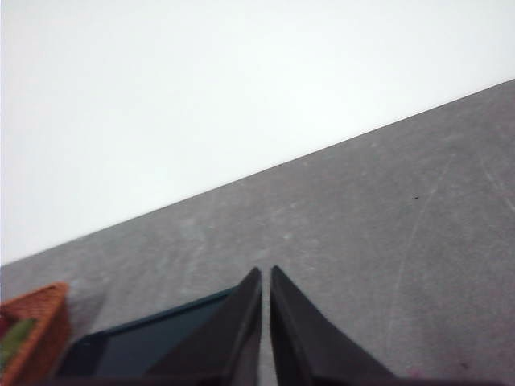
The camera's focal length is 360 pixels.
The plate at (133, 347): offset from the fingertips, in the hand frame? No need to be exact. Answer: 159 mm to the left, 265 mm down, 240 mm forward.
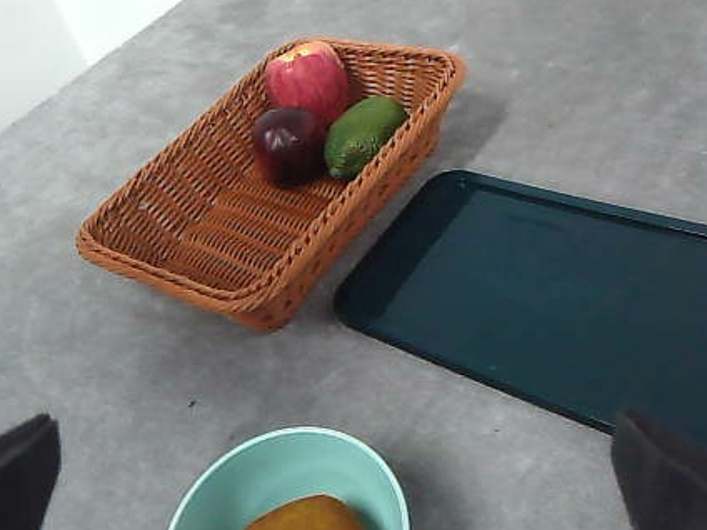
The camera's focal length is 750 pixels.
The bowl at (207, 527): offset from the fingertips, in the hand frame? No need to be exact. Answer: 64 mm to the left, 190 mm down, 197 mm forward.
